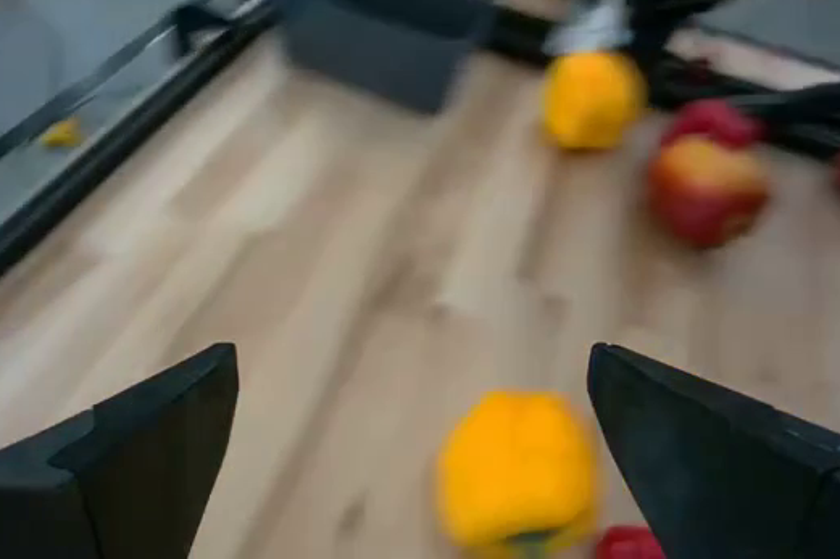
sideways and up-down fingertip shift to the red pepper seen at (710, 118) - 11 in to the right / 1 in up.
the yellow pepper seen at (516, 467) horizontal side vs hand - Right.
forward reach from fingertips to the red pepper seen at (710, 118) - 14 in.
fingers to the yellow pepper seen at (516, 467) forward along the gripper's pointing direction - 4 in.
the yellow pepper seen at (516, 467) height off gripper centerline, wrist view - 4 in down.
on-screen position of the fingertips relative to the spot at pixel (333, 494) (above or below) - Above.
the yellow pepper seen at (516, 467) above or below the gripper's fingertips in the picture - Below.
